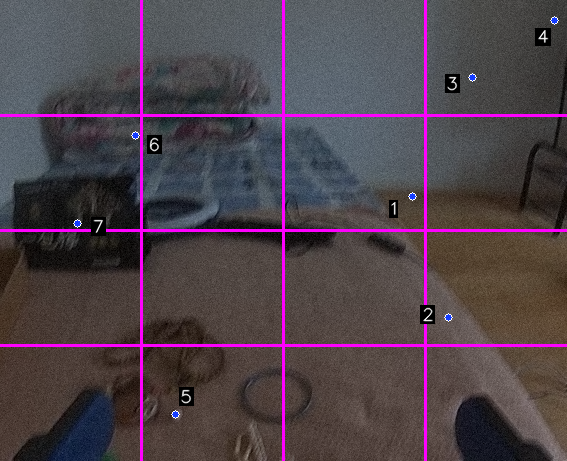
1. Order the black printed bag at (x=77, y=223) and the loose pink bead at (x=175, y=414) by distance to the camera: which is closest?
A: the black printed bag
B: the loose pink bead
B
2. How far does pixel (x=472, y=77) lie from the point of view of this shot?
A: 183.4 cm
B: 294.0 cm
A
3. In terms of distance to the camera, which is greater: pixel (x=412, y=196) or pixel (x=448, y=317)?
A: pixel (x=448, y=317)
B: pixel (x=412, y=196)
B
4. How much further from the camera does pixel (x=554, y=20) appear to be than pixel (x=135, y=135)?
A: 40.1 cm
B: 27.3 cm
A
